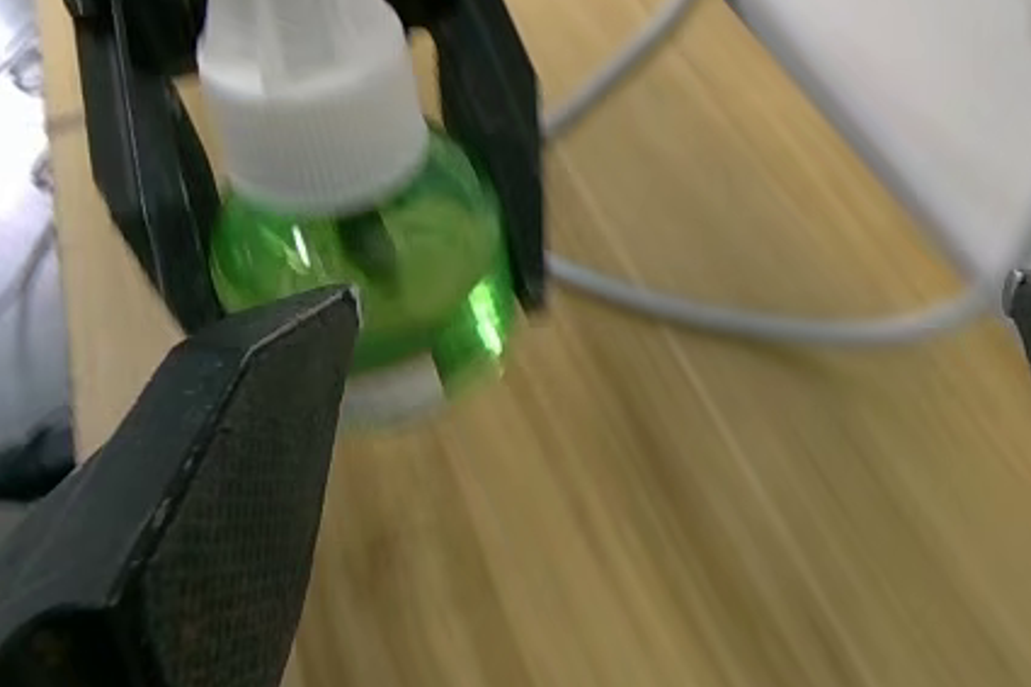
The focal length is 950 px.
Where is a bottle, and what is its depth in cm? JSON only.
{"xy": [350, 192], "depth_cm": 13.0}
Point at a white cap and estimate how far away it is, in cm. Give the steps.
Pixel: (302, 52)
Endpoints: (197, 58), (392, 9)
Span in pixels = √((392 − 197)² + (58 − 9)²) = 201 px
True span ≈ 2.6 cm
Depth = focal length × true span ÷ span in pixels = 950 × 2.6 ÷ 201 = 12.3 cm
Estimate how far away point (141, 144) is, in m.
0.148
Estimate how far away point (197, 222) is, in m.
0.144
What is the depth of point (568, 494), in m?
0.294
